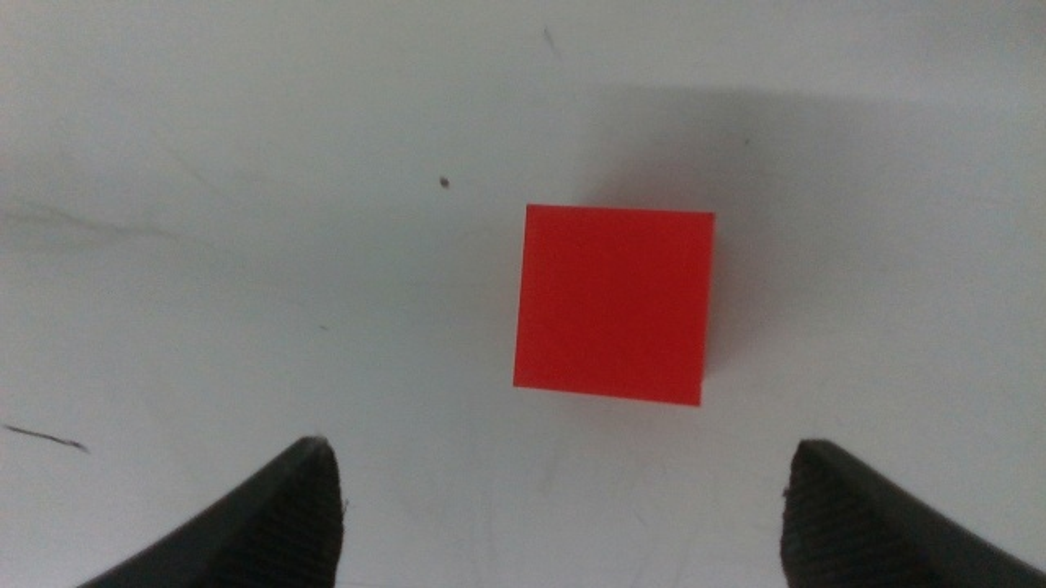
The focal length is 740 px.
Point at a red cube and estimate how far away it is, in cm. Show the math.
Location: (615, 260)
Edges: (607, 395), (621, 209)
Apparent size = √((621 - 607)² + (395 - 209)²) = 187 px
True size ≈ 5.0 cm
Depth = focal length × true size / apparent size = 740 × 5.0 / 187 = 19.8 cm
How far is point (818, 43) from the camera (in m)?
0.231
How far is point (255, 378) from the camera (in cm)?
27.0
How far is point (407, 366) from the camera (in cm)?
25.9
